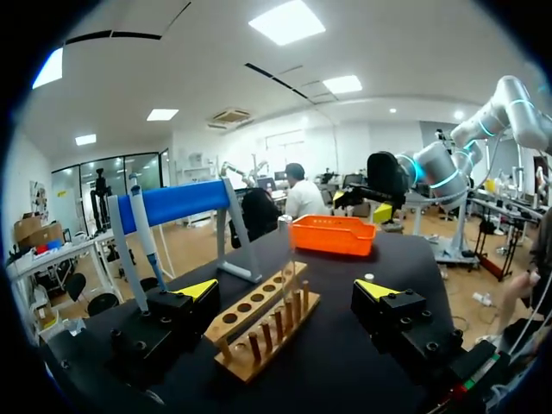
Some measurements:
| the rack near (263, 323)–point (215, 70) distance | 2.833 m |
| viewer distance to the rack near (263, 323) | 0.226 m |
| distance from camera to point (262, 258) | 0.595 m |
